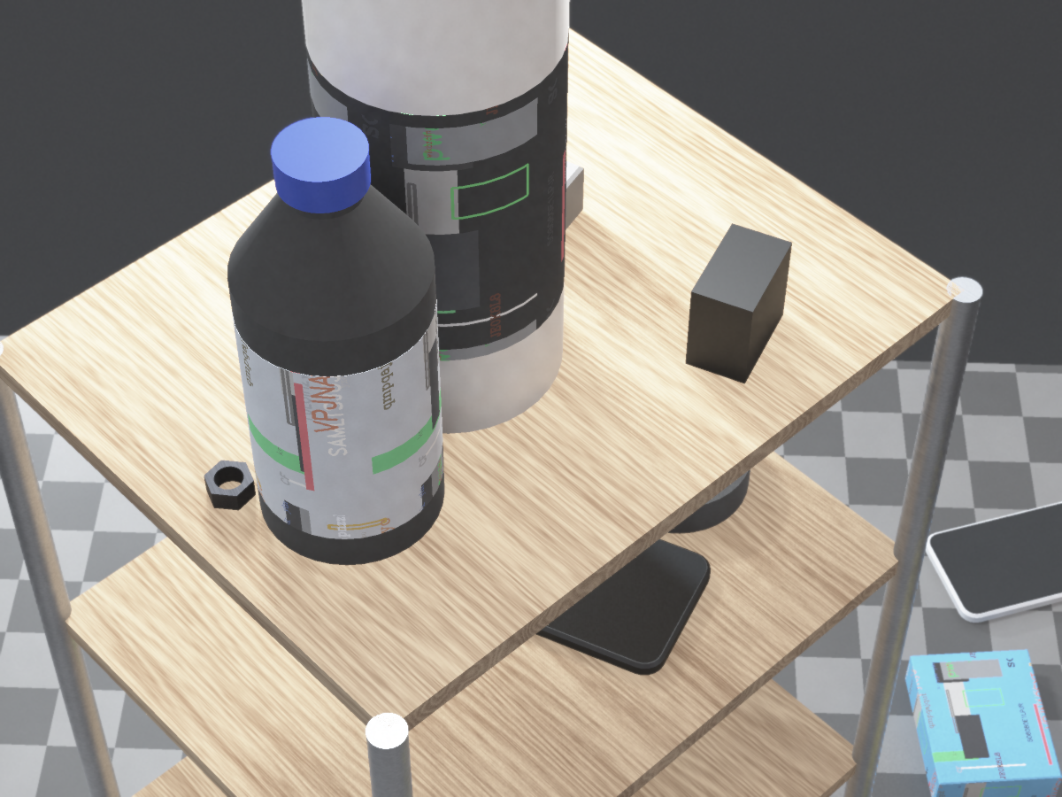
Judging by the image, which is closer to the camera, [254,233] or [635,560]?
[254,233]

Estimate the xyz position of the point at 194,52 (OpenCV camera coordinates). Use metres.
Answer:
(-0.467, -0.479, 3.002)

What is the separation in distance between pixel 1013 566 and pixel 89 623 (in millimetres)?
680

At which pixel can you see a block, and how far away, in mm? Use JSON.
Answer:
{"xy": [737, 303], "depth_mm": 800}

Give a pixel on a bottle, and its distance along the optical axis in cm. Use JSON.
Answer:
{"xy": [339, 354], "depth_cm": 68.8}

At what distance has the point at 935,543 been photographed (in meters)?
1.422

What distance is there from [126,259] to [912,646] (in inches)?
62.25

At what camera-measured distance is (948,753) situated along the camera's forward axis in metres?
1.293

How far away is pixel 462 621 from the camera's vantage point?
2.467 feet

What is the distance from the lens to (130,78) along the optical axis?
9.728ft

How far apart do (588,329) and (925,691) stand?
0.563 m

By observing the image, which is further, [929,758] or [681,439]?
[929,758]

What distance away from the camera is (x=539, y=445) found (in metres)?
0.806

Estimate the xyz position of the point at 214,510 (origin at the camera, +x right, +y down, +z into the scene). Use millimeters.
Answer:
(-115, 41, 785)

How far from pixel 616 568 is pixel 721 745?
365 millimetres

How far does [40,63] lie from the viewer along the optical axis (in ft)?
9.798

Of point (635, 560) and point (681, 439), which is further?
point (635, 560)

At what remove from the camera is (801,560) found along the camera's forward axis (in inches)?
38.70

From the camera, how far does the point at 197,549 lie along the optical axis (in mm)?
773
